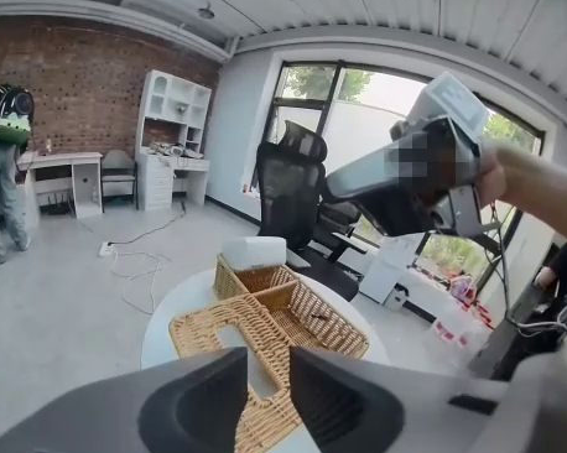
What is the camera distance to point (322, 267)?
114.7 centimetres

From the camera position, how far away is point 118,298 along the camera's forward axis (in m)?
0.895

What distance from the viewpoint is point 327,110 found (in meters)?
2.452

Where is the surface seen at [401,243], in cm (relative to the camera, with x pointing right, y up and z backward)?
(114.7, -13.5, -167.2)

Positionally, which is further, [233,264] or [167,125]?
[167,125]

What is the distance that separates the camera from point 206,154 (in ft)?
10.921

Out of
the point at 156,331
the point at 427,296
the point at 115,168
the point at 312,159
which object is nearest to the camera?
the point at 156,331

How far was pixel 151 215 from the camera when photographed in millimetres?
2191

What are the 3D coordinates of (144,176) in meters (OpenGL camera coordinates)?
(-1.875, 0.748, -2.153)

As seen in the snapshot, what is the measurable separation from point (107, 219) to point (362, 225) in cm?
332.3

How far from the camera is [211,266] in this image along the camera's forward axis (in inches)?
62.64

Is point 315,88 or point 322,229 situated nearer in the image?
point 322,229

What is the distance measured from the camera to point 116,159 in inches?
81.09

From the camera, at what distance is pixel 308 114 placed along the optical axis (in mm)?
2647

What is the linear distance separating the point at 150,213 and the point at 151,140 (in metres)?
1.263

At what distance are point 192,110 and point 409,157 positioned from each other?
3.514 metres

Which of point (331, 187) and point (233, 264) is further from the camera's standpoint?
point (233, 264)

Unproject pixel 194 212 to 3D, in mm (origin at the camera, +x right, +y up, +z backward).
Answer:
(-1376, 250, -2742)

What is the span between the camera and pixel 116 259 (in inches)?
47.88

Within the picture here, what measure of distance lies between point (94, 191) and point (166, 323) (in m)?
2.869

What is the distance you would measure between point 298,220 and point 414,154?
1.017m

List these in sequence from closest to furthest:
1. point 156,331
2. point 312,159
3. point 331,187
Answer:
point 331,187, point 156,331, point 312,159

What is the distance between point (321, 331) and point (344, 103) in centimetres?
291.1
